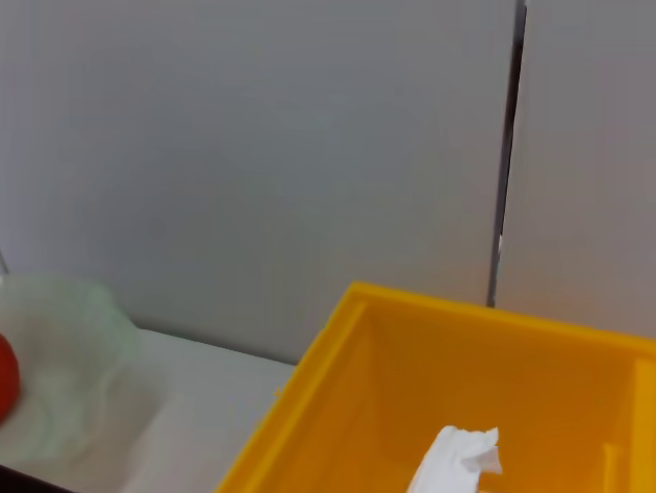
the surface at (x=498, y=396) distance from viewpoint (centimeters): 31
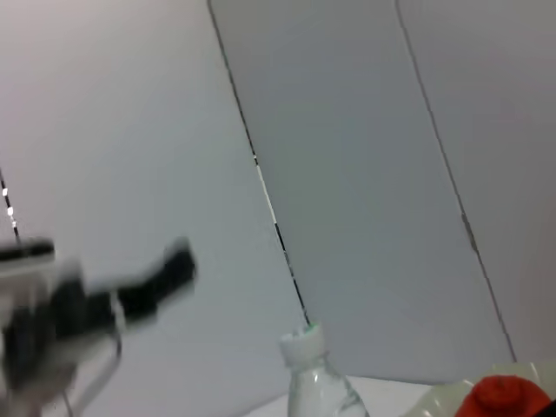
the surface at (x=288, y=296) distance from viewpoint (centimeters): 94
